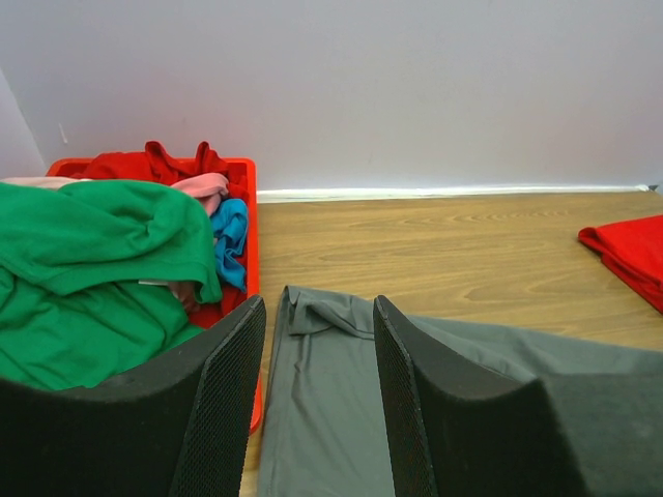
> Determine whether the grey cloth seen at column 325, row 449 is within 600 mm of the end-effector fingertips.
Yes
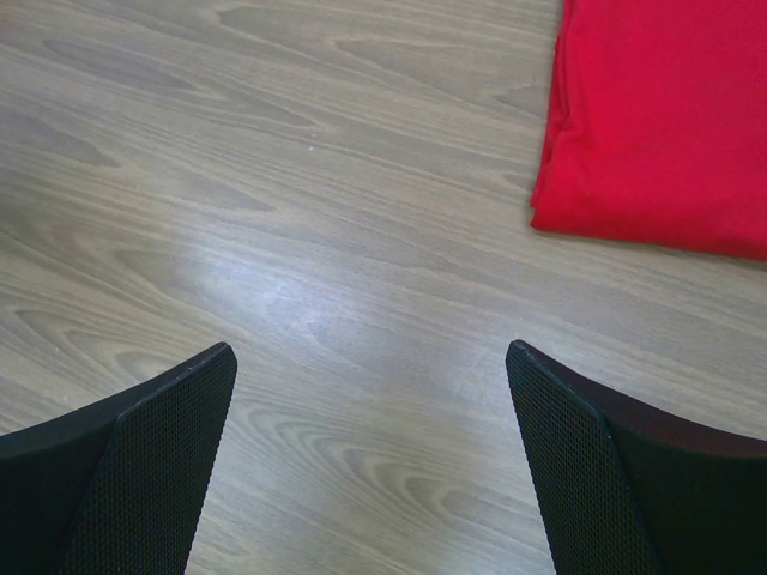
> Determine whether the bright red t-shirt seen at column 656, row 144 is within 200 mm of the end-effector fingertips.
No
